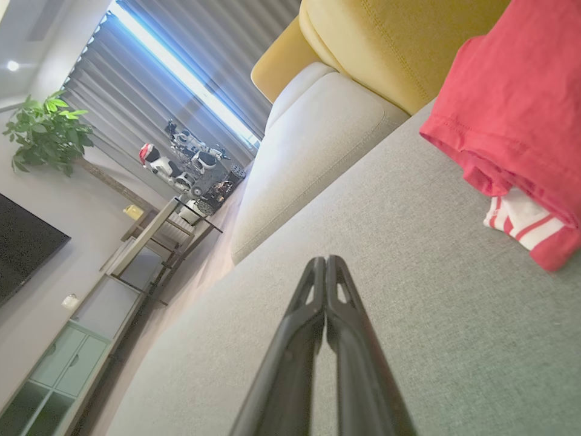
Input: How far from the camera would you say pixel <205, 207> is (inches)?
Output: 145.0
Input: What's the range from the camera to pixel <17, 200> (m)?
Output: 2.704
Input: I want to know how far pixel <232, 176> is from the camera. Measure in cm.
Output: 363.8
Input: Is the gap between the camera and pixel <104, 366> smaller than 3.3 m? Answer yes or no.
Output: yes
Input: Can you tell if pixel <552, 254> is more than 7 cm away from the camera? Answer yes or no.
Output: yes
